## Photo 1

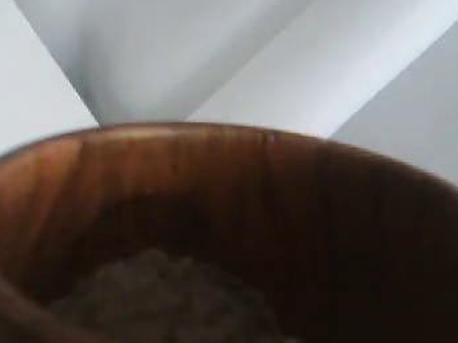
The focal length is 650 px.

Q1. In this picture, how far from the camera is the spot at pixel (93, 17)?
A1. Approximately 50.9 cm.

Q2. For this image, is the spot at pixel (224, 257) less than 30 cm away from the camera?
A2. Yes.

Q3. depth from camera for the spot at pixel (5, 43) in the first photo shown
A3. Approximately 49.3 cm.

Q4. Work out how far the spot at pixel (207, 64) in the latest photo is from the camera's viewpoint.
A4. Approximately 44.7 cm.

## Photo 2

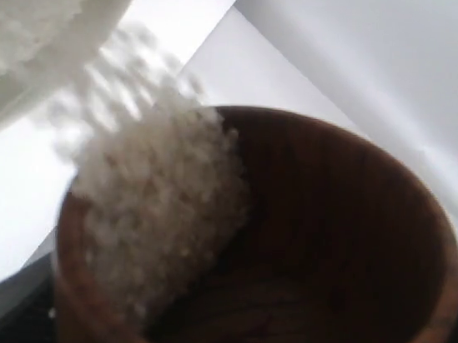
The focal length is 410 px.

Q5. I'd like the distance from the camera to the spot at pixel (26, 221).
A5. Approximately 31.4 cm.

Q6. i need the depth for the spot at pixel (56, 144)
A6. Approximately 27.2 cm.

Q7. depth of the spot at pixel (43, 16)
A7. Approximately 11.8 cm.

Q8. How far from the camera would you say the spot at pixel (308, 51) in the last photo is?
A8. Approximately 35.3 cm.

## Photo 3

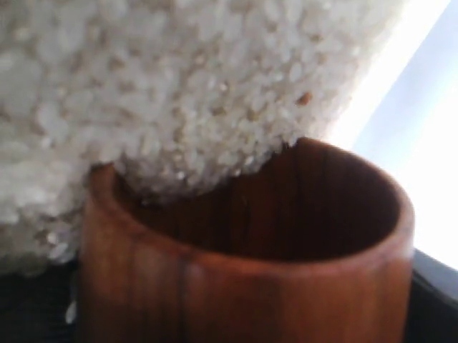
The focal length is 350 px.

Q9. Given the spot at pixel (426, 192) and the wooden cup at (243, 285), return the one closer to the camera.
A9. The wooden cup at (243, 285).

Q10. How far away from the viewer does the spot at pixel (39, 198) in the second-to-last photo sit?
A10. Approximately 30.5 cm.

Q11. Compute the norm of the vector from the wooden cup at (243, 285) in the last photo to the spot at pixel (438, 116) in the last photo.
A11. Approximately 32.5 cm.

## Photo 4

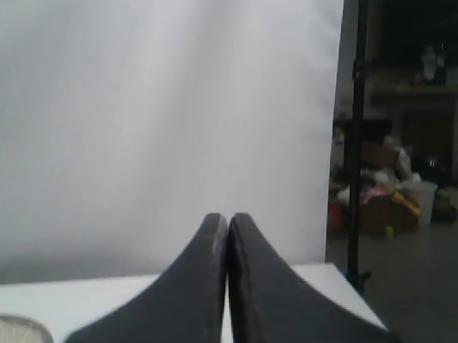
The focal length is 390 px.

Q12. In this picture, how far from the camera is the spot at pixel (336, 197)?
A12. Approximately 332.9 cm.

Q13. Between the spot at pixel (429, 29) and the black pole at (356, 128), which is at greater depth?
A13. The spot at pixel (429, 29).

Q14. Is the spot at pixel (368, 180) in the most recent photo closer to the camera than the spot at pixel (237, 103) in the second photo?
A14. No.

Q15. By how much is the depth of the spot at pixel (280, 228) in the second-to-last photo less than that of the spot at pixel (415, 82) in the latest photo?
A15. 377.1 cm.

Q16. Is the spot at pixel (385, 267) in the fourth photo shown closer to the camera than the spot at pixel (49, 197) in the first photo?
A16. No.

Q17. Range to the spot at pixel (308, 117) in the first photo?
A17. Approximately 40.3 cm.

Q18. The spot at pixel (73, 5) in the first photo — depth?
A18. Approximately 51.7 cm.

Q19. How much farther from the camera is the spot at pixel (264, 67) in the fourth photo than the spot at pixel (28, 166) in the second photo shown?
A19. 44.0 cm.

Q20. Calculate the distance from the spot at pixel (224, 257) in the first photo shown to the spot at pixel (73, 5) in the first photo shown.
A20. Approximately 44.0 cm.

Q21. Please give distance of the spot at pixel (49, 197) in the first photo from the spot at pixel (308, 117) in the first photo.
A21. Approximately 31.3 cm.

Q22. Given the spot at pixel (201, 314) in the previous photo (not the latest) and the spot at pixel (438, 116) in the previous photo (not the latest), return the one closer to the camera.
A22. The spot at pixel (201, 314) in the previous photo (not the latest).

